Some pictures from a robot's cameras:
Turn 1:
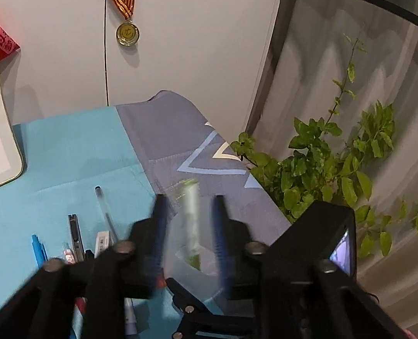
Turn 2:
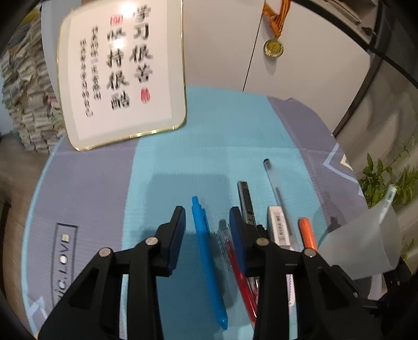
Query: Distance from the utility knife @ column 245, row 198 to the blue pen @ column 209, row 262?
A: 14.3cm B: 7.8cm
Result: B: 7.8cm
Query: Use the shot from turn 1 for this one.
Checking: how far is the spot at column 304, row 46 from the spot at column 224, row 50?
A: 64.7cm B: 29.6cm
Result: B: 29.6cm
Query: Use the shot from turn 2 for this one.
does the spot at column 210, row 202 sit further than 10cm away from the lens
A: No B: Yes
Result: B: Yes
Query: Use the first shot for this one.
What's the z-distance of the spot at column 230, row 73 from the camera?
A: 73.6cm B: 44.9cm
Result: A: 73.6cm
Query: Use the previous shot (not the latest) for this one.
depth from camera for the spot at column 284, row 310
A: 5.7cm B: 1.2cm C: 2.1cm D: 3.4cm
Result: A: 5.7cm
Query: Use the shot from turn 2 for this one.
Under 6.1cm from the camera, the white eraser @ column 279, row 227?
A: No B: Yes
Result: A: No
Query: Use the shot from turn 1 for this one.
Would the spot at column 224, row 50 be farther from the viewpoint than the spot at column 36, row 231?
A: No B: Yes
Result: B: Yes
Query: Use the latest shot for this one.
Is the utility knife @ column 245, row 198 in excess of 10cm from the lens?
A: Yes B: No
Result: A: Yes
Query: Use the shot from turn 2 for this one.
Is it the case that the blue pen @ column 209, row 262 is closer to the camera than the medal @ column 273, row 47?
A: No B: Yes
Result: B: Yes
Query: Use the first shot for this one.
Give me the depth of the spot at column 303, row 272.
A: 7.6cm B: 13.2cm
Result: A: 7.6cm
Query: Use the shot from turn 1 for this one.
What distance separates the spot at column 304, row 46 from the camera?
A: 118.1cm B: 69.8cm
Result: B: 69.8cm
